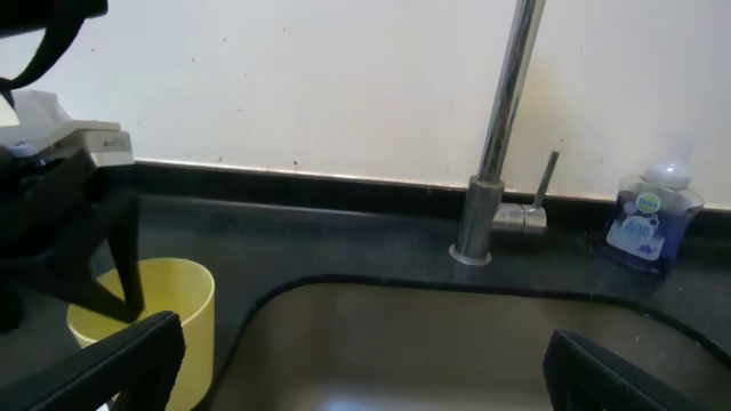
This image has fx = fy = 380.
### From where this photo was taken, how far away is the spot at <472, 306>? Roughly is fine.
The depth is 38 centimeters.

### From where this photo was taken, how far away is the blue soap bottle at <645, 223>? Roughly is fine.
The depth is 40 centimeters.

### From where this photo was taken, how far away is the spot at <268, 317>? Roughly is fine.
The depth is 34 centimeters.

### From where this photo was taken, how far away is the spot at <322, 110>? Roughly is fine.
The depth is 45 centimeters.

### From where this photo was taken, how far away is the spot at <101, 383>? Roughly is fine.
The depth is 7 centimeters.

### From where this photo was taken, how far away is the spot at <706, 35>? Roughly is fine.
The depth is 41 centimeters.

